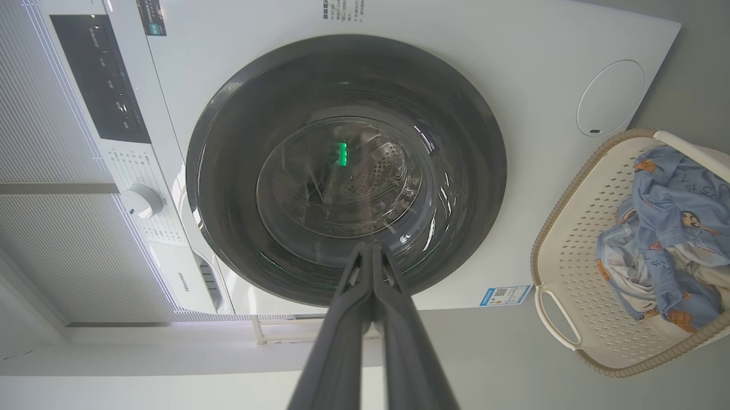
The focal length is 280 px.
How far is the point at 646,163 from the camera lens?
0.319 m

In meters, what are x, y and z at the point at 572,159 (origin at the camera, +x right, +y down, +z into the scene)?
(0.339, -0.075, 0.450)

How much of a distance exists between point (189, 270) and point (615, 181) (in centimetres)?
71.2

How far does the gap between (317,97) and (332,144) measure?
97 mm

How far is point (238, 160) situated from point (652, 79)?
1.977ft

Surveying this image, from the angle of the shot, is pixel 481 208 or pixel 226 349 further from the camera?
pixel 226 349

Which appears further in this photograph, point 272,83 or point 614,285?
point 614,285

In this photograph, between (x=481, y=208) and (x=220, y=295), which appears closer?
(x=481, y=208)

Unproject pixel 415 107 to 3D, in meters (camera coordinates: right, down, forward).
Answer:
(0.065, -0.124, 0.354)

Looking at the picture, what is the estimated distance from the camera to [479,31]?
1.104ft

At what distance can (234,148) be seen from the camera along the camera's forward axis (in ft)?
1.200

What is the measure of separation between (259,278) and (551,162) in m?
0.531

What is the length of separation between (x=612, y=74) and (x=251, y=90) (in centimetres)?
48.3

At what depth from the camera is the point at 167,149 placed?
0.389 m

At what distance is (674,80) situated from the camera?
0.374 m

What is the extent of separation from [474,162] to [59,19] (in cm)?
53.7

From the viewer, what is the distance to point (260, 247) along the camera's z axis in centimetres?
47.7

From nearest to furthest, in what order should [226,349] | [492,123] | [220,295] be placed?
[492,123] → [220,295] → [226,349]

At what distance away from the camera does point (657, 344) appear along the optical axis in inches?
14.21

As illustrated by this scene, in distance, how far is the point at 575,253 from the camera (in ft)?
1.534

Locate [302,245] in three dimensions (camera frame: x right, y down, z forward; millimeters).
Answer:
(-112, 74, 518)

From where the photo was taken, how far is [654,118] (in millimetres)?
403

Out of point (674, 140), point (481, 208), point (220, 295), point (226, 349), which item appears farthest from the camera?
point (226, 349)
